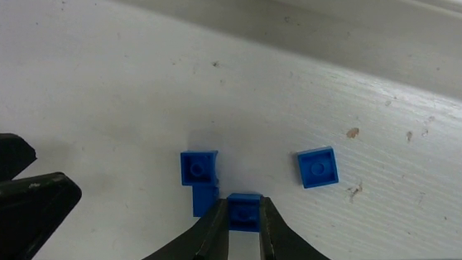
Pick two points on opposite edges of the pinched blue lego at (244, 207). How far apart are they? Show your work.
Physical span ≈ 1.7 cm
Endpoints: (244, 194), (244, 231)
Span in pixels = 231 − 194 = 37 px
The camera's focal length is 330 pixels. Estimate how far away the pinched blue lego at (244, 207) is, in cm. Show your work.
Depth = focal length × physical span / span in pixels = 330 × 1.7 / 37 = 15.2 cm
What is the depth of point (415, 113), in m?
0.143
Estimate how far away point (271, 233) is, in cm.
10.0
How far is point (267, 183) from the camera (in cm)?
15.7
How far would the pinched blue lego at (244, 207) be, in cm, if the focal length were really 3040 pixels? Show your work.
Depth = focal length × physical span / span in pixels = 3040 × 1.7 / 37 = 139.7 cm
